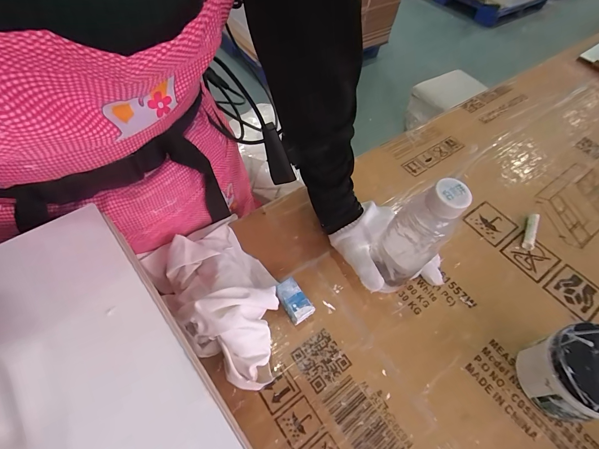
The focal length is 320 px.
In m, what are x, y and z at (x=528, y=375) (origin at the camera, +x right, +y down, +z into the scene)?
(0.244, 0.161, 0.337)

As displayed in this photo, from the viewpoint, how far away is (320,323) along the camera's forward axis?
0.376 meters

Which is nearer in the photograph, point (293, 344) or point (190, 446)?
point (190, 446)

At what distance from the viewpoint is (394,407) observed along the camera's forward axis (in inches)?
13.02

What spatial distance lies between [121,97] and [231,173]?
0.775 feet

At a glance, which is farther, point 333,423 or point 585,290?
point 585,290

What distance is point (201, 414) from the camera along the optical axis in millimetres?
195

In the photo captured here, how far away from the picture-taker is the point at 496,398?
341mm

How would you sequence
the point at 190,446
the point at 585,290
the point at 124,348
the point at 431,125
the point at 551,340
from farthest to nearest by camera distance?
the point at 431,125
the point at 585,290
the point at 551,340
the point at 124,348
the point at 190,446

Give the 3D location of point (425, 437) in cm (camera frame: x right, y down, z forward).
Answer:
(12.7, 21.5, 31.9)

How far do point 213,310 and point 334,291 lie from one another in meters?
0.162

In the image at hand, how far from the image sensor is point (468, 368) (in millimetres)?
359

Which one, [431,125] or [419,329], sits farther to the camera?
[431,125]

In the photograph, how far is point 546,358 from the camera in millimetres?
313

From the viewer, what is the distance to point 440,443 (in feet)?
1.039

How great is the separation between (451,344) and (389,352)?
0.076 m

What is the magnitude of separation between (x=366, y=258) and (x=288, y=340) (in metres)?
0.132

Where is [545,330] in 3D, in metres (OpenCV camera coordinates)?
(0.287, 0.123, 0.368)

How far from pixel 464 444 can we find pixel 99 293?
366 mm

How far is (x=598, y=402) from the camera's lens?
10.89 inches

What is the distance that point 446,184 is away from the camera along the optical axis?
25.9 cm

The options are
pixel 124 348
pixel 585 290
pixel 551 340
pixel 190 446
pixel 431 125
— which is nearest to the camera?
pixel 190 446

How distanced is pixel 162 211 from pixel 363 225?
0.231 m
